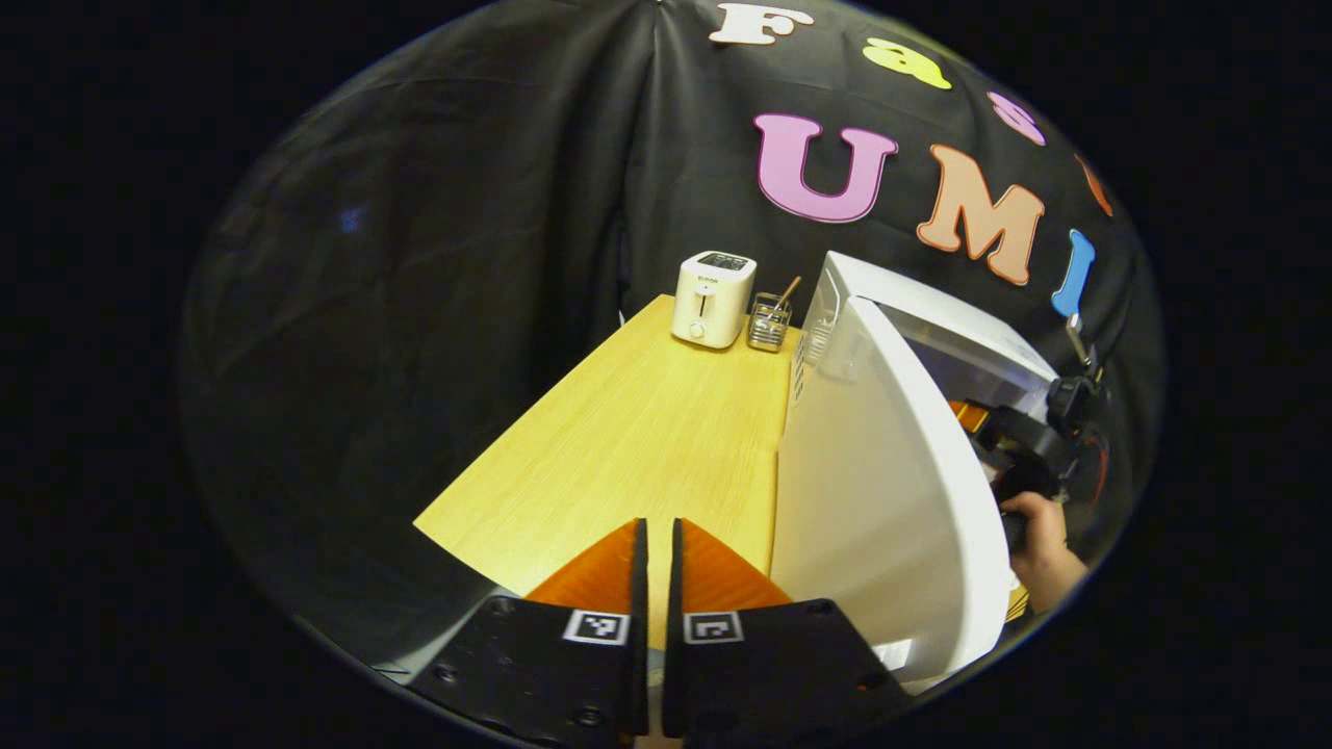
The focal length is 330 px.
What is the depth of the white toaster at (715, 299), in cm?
60.5
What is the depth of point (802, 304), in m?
0.731
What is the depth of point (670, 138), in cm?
60.7
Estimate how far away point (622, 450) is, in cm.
37.9
